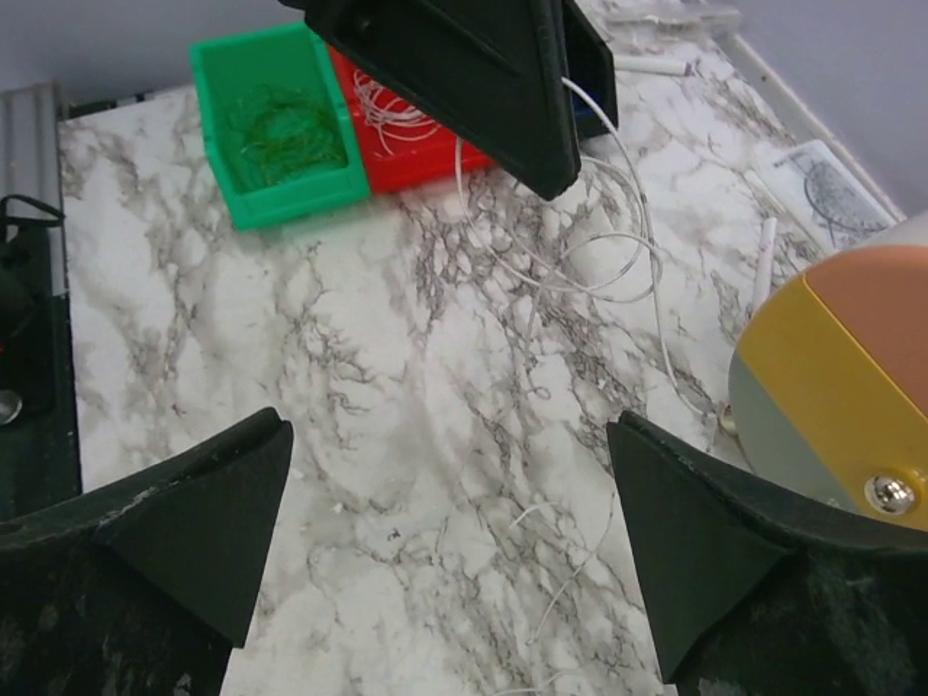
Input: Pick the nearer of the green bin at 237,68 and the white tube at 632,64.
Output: the green bin
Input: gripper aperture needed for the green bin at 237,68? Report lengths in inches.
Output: 4.7in
